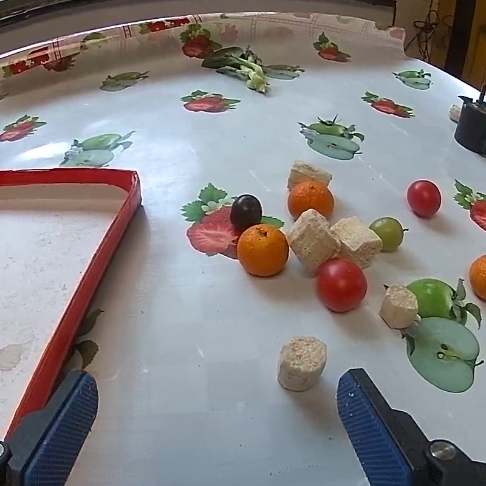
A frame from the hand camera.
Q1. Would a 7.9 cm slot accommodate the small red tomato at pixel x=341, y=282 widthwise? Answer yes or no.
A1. Yes.

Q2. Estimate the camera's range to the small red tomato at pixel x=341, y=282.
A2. About 21.8 cm.

